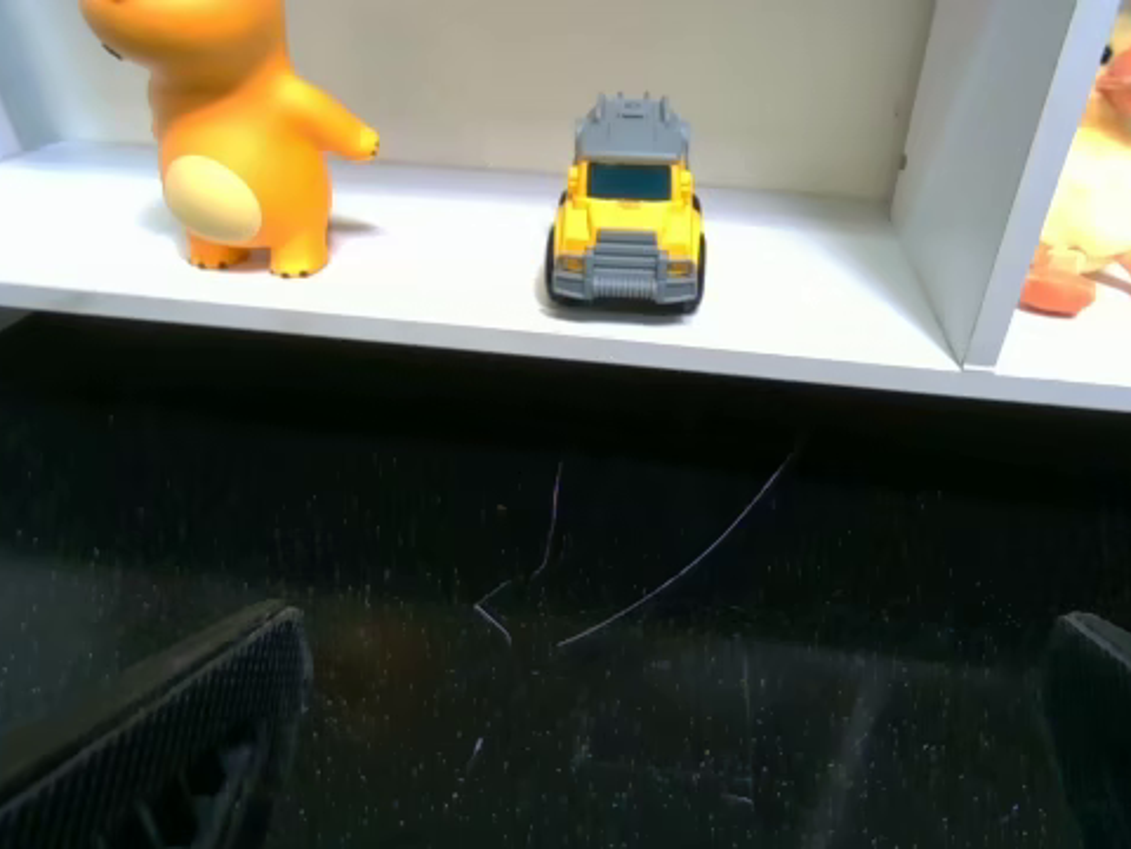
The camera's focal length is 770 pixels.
[request] If someone at the camera is told to take the leftmost of the two, which do they pick, the soft plush duckling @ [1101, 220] or the toy truck?
1. the toy truck 2. the soft plush duckling
[reply] 1. the toy truck
[request] If the wrist turned the camera toward the soft plush duckling, would it be turning left or right?
1. left 2. right
[reply] 2. right
